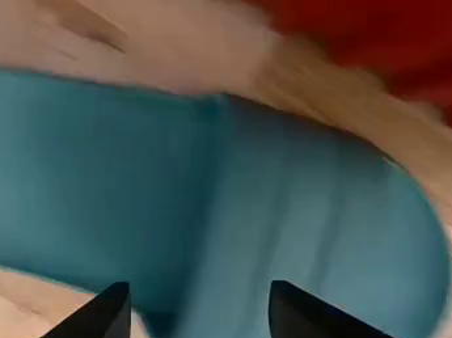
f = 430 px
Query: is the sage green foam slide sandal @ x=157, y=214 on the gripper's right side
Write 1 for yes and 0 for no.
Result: 0
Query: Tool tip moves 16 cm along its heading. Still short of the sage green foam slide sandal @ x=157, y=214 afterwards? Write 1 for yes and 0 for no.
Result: 0
